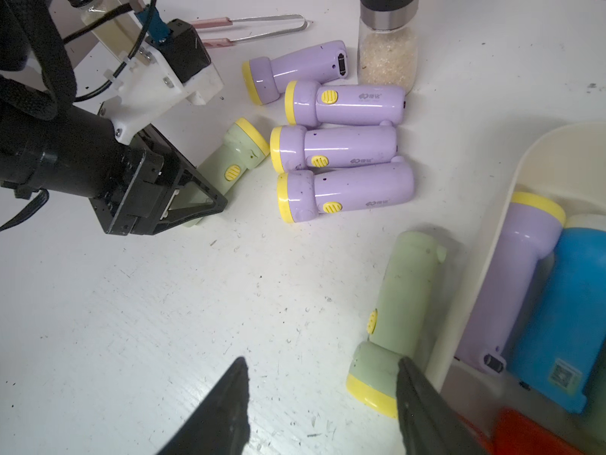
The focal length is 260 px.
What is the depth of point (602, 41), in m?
0.265
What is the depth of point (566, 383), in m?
0.154
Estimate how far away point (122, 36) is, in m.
0.346
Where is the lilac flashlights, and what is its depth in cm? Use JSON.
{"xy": [339, 147], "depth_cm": 24.2}
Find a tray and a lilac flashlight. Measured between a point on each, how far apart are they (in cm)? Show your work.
Tray: pixel (482, 266), depth: about 14.7 cm
Lilac flashlight: pixel (512, 275), depth: about 17.5 cm
Offset in the image plane: about 4.0 cm
Depth offset = 17.5 - 14.7 = 2.8 cm
Total distance = sqrt(offset in the image plane^2 + depth offset^2) = sqrt(4.0^2 + 2.8^2) = 4.9 cm
